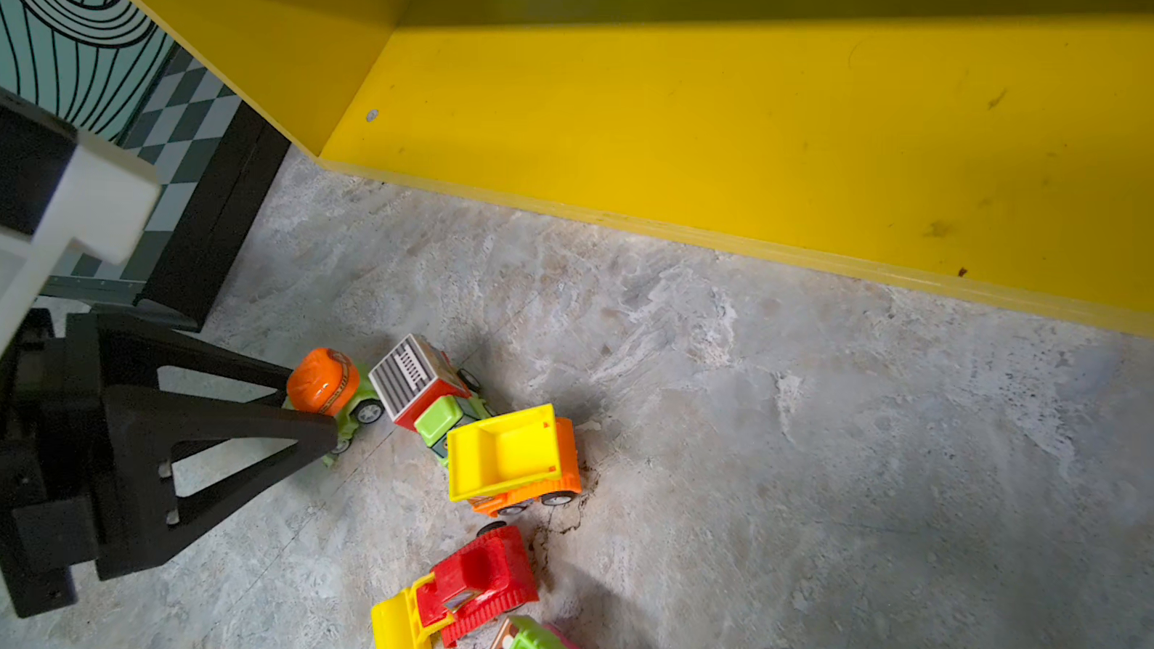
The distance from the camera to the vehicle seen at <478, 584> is 6.6 inches.
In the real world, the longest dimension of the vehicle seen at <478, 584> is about 2.7 inches.
